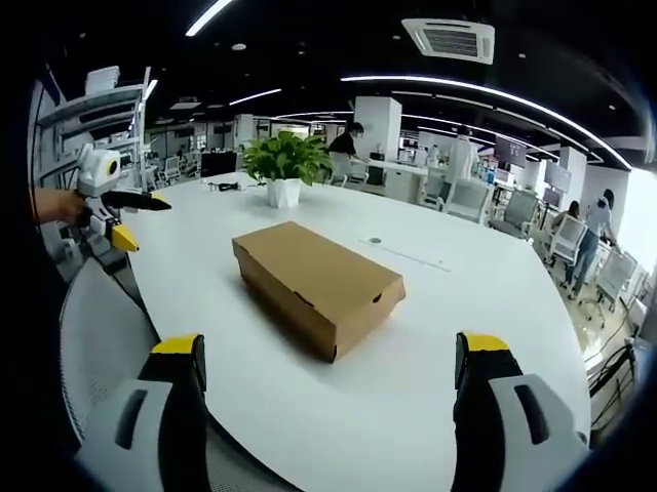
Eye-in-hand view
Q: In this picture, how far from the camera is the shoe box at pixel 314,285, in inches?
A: 11.8in
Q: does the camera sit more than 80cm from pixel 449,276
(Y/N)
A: N
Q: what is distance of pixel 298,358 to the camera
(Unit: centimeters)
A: 28.4cm
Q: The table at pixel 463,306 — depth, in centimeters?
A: 39.0cm
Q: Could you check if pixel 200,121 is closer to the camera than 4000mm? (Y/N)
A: N
